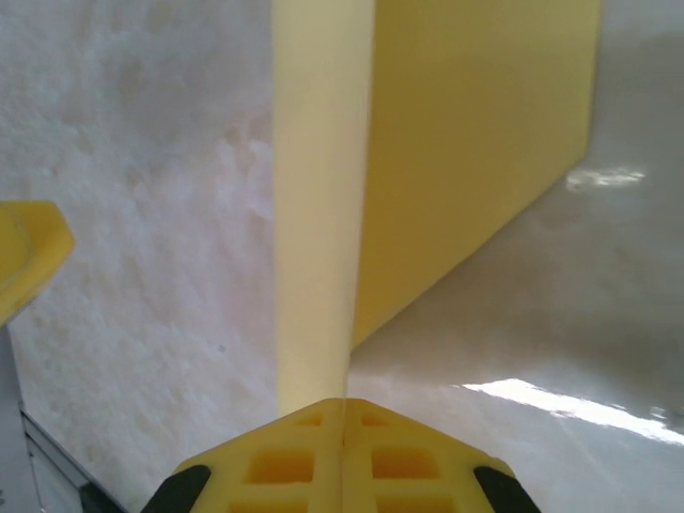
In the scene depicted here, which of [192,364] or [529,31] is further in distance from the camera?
[192,364]

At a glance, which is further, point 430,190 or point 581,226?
point 430,190

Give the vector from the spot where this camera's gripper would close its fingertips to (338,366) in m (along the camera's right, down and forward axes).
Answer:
(-0.002, 0.004, 0.062)

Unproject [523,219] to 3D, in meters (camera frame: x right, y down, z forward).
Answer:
(0.046, -0.011, 0.107)

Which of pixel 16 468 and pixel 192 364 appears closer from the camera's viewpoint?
pixel 192 364

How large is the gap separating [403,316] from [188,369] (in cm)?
14.3

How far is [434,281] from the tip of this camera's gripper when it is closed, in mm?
51

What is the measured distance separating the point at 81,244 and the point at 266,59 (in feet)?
0.708

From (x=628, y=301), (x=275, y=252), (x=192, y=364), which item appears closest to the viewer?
(x=628, y=301)

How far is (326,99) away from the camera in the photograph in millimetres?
139

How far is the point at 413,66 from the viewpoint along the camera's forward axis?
0.116 meters

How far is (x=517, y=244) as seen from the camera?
4.30 inches

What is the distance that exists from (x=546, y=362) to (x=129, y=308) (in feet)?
0.779

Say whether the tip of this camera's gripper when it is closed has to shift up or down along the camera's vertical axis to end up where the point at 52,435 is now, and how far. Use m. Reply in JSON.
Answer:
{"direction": "down", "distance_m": 0.143}

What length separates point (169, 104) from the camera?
19.6 centimetres

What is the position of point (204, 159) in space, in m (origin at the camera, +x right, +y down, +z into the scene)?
(-0.061, -0.045, 0.186)

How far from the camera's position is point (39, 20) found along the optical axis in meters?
0.271

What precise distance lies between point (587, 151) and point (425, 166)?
0.132ft

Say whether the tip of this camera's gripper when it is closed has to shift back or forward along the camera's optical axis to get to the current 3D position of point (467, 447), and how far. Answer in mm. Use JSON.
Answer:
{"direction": "back", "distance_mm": 24}

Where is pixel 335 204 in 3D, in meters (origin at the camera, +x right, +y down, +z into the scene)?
(-0.003, -0.019, 0.144)

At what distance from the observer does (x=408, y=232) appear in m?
0.127

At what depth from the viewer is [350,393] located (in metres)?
0.155

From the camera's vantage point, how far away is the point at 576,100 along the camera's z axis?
0.095 meters

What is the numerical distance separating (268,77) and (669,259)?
135 millimetres

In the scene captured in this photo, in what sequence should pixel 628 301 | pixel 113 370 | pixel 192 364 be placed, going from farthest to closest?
pixel 113 370 → pixel 192 364 → pixel 628 301

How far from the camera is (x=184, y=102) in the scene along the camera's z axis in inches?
7.40

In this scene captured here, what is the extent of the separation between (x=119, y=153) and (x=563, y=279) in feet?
0.760
